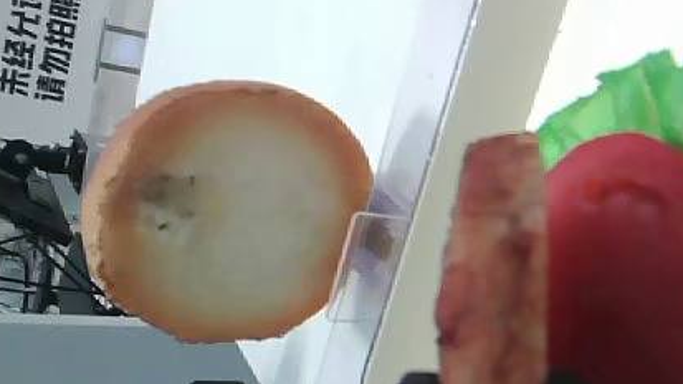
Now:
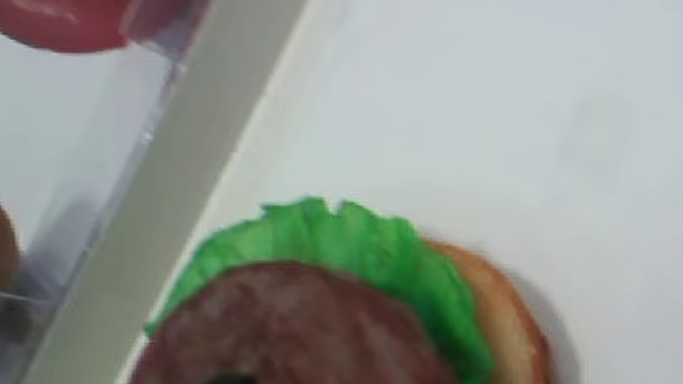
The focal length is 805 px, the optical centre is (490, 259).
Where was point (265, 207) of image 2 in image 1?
[601, 76]
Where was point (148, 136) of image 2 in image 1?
[473, 23]
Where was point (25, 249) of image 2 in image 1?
[376, 169]
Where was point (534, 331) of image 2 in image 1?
out of view
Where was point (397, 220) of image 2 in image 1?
out of view
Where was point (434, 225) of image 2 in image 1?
out of view
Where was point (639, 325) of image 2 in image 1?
out of view
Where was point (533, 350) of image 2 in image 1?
out of view
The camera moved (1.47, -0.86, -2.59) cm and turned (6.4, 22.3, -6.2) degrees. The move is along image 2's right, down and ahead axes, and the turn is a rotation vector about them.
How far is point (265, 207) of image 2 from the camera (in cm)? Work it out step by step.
Same point in image 1: (601, 76)
Lens distortion: small
Without the rotation = (601, 76) rotated by (-6.4, -22.3, 6.2) degrees = (298, 163)
Disparity in y = 163 − 207 = -44 px
Pixels from centre = 163 − 259 = -96 px
Depth = (focal length × move down − pixels from centre × move ahead) / disparity = (805 × (-0.86) − (-96) × (-2.59)) / (-44) = (-692.3 − 248.64) / (-44) = -940.94 / (-44) = 21.4 cm
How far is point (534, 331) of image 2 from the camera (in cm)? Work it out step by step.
Same point in image 1: out of view, so can't triangulate
Depth by eye ≈ 18.0 cm
